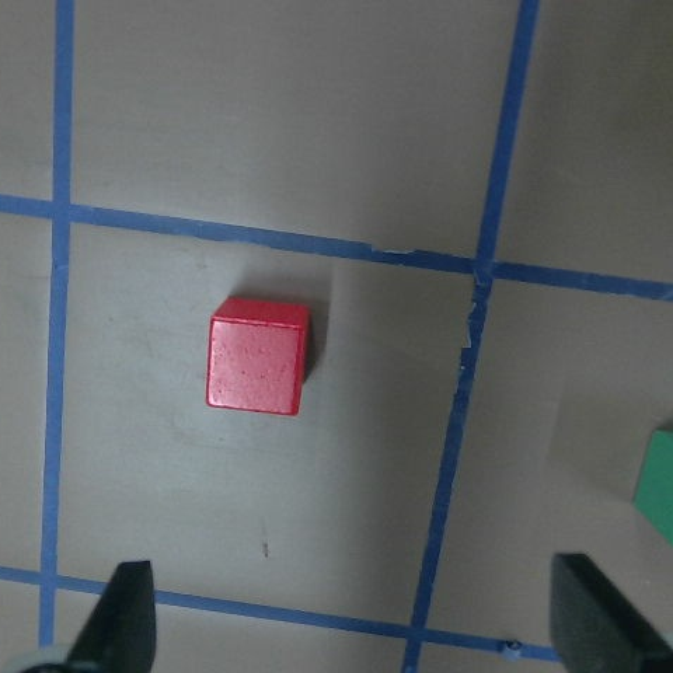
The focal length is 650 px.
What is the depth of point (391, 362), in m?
0.377
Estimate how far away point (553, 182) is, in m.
0.348
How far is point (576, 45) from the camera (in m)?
0.332
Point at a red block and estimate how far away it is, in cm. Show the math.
Location: (257, 337)
Endpoints: (209, 350), (304, 360)
Apparent span = √((304 − 209)² + (360 − 350)²) = 96 px
Actual span ≈ 4.9 cm
Distance from the camera = focal length × actual span ÷ apparent span = 650 × 4.9 ÷ 96 = 33.2 cm
